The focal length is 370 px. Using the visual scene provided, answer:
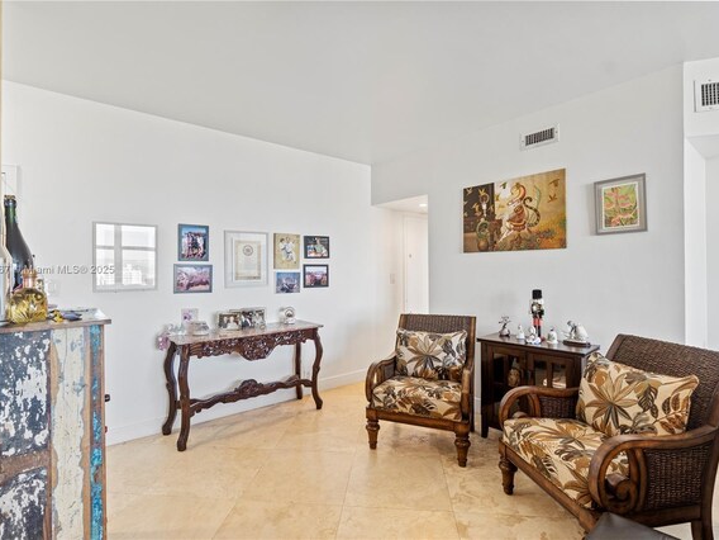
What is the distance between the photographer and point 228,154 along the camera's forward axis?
11.3 feet

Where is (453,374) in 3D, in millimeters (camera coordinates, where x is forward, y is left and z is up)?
(2851, -729, -807)

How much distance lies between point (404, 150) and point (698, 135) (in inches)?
93.4

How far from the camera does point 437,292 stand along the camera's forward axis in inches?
148

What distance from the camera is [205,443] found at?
2840mm

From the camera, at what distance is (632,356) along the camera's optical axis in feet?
6.82

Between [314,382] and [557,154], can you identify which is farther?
[314,382]

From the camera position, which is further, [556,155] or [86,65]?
[556,155]

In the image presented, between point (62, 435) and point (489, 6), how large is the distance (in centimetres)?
248

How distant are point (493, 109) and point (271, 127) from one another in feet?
6.20

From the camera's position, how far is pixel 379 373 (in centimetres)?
288

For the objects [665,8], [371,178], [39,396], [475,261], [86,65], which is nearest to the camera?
[39,396]

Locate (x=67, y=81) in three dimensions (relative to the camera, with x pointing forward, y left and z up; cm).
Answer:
(247, 197, 127)

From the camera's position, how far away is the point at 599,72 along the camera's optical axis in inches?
95.9

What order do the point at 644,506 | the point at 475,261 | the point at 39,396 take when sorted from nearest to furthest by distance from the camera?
the point at 39,396, the point at 644,506, the point at 475,261

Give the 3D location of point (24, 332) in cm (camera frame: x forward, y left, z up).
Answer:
(111, 101, -19)

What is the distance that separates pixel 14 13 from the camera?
182 centimetres

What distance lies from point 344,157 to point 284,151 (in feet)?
2.41

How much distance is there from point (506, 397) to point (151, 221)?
9.71ft

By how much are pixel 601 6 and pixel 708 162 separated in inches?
69.0

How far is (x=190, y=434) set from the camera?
3.00 m

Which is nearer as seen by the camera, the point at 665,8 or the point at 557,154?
the point at 665,8

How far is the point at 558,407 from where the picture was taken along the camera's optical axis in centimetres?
217
